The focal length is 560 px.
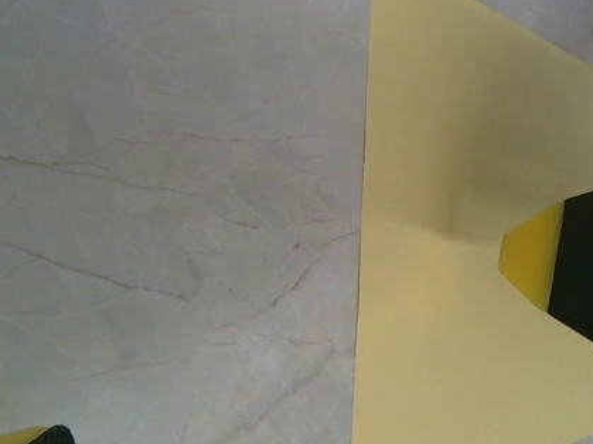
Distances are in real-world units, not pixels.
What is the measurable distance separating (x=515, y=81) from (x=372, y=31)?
8.8 centimetres

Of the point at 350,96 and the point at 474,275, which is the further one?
the point at 474,275

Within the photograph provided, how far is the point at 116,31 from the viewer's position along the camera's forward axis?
13.6 centimetres

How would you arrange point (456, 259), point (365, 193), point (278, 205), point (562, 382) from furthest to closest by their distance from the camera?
1. point (562, 382)
2. point (456, 259)
3. point (365, 193)
4. point (278, 205)

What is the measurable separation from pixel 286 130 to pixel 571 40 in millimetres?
188

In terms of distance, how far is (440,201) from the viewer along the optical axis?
0.680 feet

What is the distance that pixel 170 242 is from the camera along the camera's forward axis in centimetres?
14.3

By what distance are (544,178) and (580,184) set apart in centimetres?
3.7

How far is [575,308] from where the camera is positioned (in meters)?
0.157

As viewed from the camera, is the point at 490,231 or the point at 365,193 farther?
the point at 490,231

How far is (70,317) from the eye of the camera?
0.421 feet

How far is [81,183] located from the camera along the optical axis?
0.131 meters

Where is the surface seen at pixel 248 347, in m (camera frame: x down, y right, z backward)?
(0.035, -0.013, -0.156)

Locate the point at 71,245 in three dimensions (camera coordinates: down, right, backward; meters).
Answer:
(0.005, -0.050, -0.129)

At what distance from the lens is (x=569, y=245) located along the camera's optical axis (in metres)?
0.161

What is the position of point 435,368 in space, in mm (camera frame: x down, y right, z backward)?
(55, 52, -204)

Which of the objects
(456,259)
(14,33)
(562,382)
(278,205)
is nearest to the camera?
(14,33)

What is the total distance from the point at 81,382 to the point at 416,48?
153mm

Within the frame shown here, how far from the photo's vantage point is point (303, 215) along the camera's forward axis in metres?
0.169

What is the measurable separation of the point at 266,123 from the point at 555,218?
9.3 centimetres

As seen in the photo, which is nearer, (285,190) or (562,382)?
(285,190)

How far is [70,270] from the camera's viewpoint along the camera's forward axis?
0.129 m

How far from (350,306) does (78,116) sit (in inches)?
3.82
